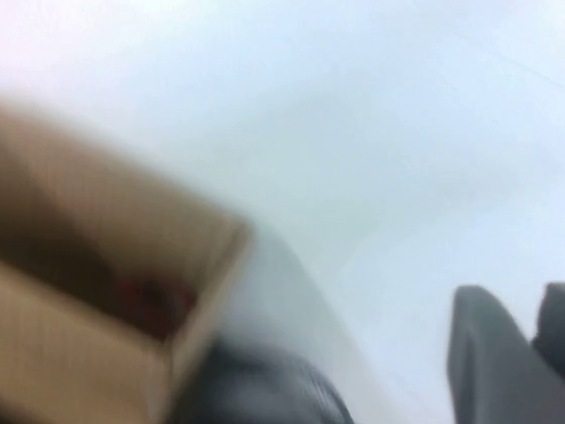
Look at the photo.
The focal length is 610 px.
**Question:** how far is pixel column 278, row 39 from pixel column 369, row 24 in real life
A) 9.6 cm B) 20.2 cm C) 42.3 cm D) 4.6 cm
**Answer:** D

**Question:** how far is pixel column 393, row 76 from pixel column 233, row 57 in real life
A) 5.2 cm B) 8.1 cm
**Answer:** B

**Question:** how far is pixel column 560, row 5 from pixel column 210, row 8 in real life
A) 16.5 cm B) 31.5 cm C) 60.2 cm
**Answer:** A

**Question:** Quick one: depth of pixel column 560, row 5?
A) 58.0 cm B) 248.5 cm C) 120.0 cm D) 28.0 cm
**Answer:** D

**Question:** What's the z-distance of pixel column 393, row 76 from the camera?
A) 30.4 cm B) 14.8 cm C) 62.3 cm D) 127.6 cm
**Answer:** A

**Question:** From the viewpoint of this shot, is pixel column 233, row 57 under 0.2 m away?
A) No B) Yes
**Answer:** A

